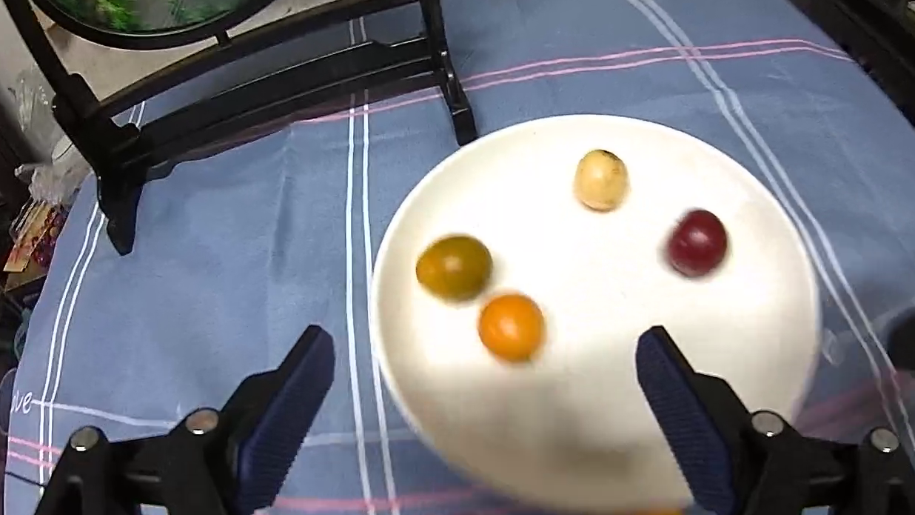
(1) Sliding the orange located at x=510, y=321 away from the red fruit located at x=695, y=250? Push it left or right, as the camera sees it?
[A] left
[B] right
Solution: [A] left
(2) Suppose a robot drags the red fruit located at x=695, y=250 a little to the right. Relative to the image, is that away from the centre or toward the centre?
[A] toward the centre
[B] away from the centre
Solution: [B] away from the centre
